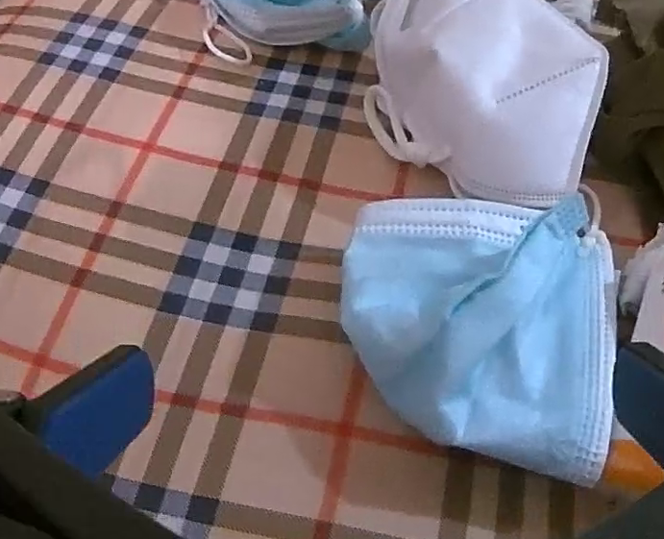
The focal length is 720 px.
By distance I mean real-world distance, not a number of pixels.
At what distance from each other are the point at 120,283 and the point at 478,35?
15.9 cm

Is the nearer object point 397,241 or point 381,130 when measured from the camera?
point 397,241

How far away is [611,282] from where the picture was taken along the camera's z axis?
0.214 metres

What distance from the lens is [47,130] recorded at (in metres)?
0.276

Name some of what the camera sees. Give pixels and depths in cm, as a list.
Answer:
- crumpled blue mask [476, 330]: 19.0 cm
- desk [24, 148]: 26.9 cm
- white folded mask [490, 90]: 24.5 cm
- dark green cloth [644, 71]: 25.9 cm

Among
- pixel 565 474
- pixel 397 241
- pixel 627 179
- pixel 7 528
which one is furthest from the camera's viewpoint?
pixel 627 179

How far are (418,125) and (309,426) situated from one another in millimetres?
122

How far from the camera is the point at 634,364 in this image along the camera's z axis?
126mm

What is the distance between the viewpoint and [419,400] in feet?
0.622

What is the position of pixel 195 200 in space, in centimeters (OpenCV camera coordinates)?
(-5.1, -2.5, 26.3)

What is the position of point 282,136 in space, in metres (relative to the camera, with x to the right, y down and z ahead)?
(-0.020, -0.053, 0.285)

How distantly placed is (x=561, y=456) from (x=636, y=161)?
148mm

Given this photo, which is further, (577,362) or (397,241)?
(397,241)

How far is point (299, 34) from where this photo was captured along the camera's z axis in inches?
11.97

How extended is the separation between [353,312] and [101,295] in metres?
0.089

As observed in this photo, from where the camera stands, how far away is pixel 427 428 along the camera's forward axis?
188mm

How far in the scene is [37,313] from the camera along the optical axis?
0.228m

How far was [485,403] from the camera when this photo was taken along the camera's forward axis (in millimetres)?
187
